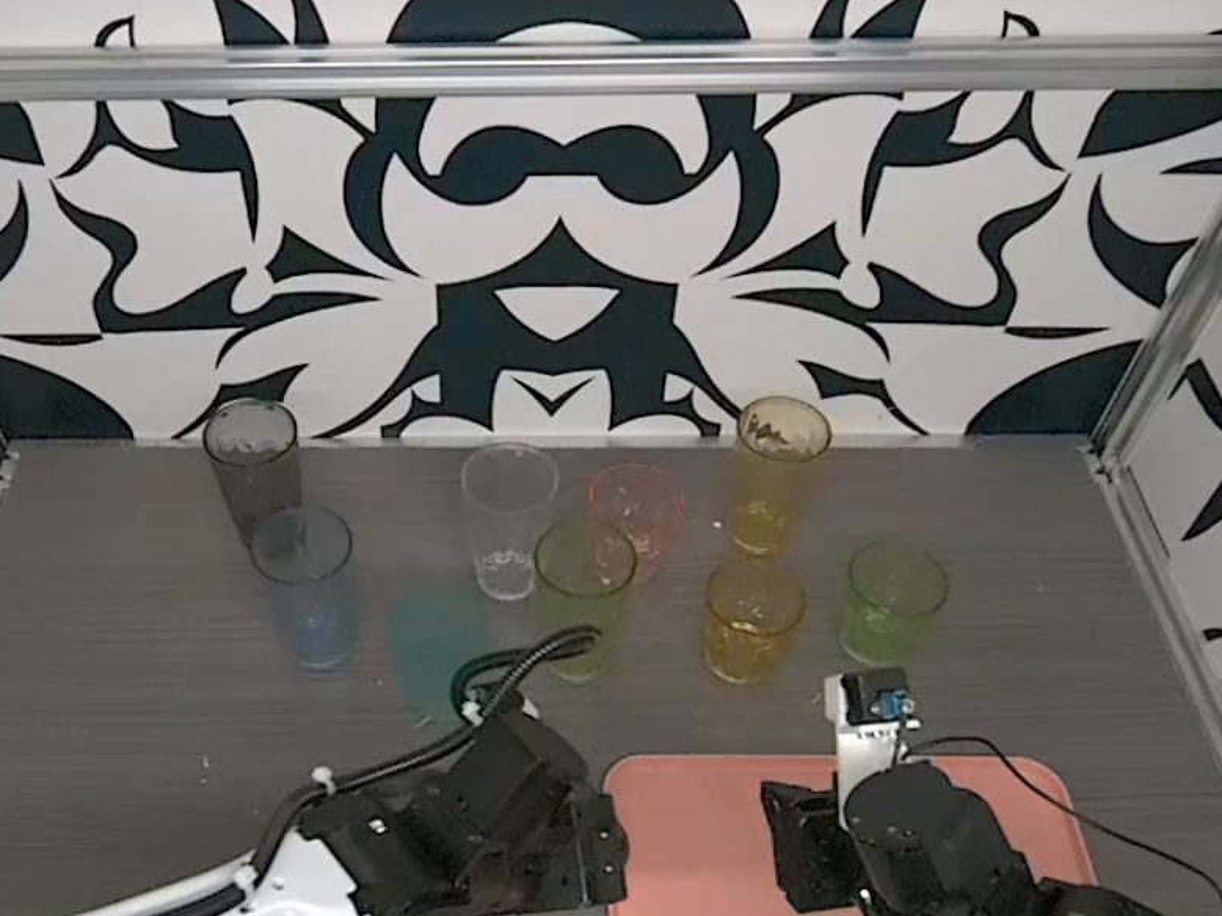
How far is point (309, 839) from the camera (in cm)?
58.4
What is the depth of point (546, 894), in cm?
73.7
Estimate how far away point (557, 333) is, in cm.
118.7
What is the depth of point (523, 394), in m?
1.239
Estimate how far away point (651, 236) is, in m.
1.104
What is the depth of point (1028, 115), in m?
1.013
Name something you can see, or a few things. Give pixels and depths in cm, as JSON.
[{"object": "clear glass", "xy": [509, 490], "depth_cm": 103.1}, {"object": "dark smoky glass", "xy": [253, 446], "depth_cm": 111.7}, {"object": "blue glass", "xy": [311, 571], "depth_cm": 95.4}, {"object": "short amber glass", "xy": [744, 639], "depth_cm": 108.5}, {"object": "tall amber glass", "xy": [774, 458], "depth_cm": 104.6}]
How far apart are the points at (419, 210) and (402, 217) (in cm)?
1.8
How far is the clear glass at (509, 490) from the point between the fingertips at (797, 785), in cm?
36.8
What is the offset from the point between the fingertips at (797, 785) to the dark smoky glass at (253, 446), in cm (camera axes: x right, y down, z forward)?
-43.4, -26.1, 31.3
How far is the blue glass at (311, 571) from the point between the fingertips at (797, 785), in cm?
41.0
